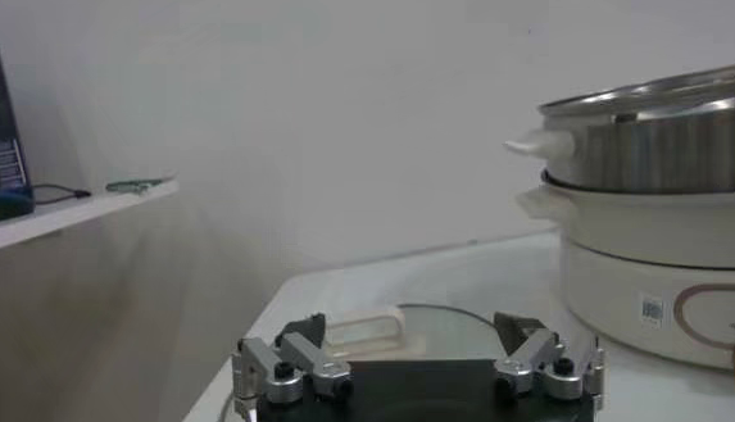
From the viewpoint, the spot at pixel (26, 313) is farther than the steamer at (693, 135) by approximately 59.7 cm.
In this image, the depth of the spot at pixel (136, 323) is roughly 84.2 cm.
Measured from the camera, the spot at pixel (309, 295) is 64.8 cm away.
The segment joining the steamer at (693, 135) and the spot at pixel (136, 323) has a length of 92.4 cm.
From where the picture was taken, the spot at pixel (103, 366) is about 87.4 cm away.
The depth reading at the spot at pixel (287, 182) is 74.2 cm.
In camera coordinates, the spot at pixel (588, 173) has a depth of 34.8 cm.
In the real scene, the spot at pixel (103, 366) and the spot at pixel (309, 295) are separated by 53.9 cm, point to point.
